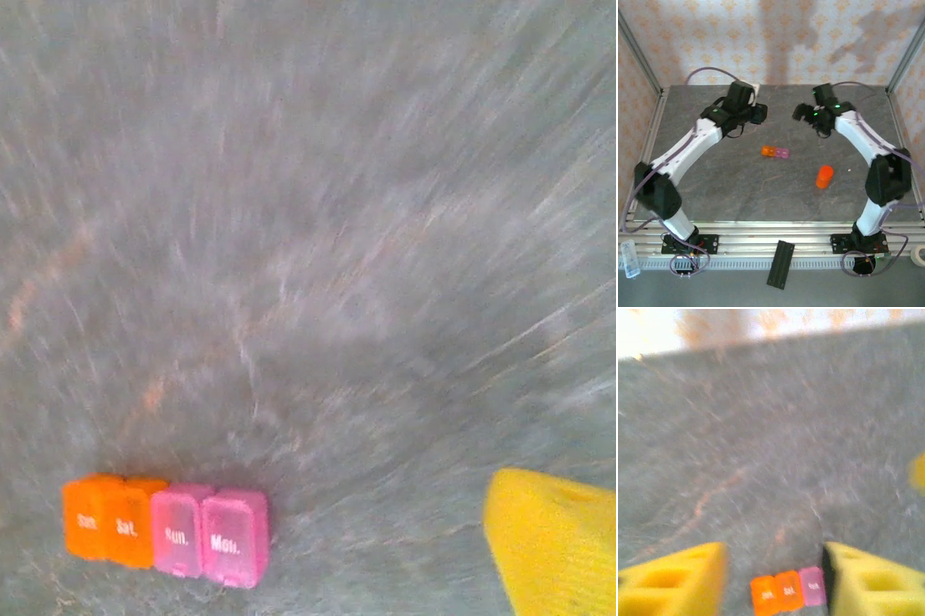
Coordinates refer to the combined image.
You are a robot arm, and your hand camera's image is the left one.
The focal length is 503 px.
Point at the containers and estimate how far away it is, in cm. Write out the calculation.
Pixel: (167, 530)
Edges: (159, 569), (172, 484)
Apparent size = sqrt((172 - 159)^2 + (569 - 484)^2) = 86 px
Actual size: about 4.2 cm
Depth = focal length * actual size / apparent size = 503 * 4.2 / 86 = 24.6 cm
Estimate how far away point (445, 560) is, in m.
0.216
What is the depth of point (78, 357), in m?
0.301
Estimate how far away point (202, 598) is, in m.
0.267
